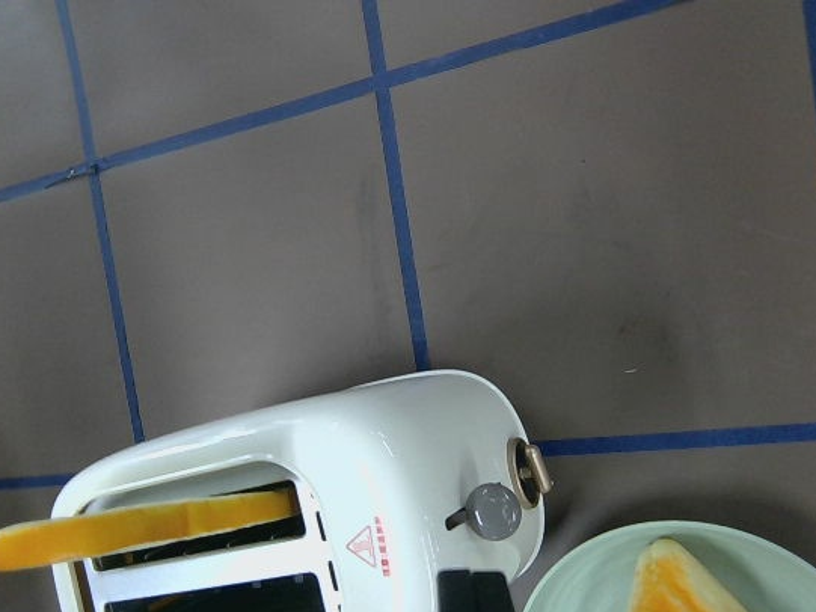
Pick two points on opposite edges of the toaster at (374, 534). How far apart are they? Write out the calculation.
True span ≈ 26.0 cm
Opposite edges: (60, 609), (544, 494)
Span in pixels = √((544 - 60)² + (609 - 494)²) = 497 px
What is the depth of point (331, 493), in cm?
29.0
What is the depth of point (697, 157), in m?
0.373
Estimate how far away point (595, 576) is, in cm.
41.1
